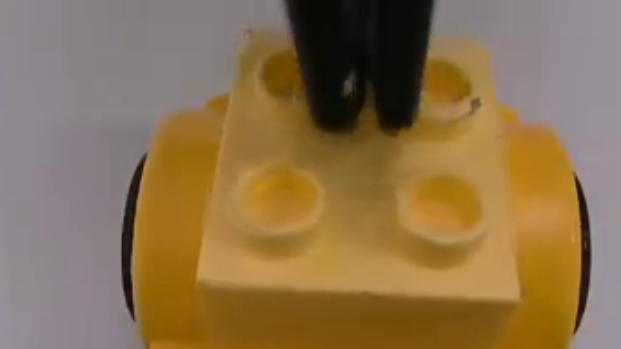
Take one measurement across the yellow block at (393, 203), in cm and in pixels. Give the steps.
Physical span ≈ 3.2 cm
Opposite edges: (209, 198), (507, 207)
Apparent span = sqrt((507 - 209)^2 + (207 - 198)^2) = 298 px
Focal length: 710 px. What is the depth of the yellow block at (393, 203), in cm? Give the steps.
Distance = focal length * physical span / apparent span = 710 * 3.2 / 298 = 7.6 cm
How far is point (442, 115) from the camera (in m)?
0.079
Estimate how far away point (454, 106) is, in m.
0.080
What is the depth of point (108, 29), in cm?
14.6
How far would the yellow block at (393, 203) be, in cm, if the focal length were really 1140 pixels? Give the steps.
Distance = focal length * physical span / apparent span = 1140 * 3.2 / 298 = 12.2 cm
